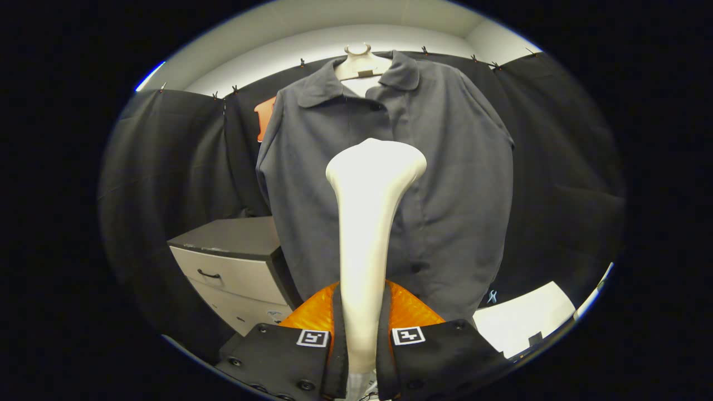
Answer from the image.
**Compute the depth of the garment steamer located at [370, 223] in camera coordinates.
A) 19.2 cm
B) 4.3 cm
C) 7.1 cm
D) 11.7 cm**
D

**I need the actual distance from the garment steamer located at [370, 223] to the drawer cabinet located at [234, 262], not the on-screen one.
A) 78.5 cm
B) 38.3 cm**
B

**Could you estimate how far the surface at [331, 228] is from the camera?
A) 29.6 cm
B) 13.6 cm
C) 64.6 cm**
A

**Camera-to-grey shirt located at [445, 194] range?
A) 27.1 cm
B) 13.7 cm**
A

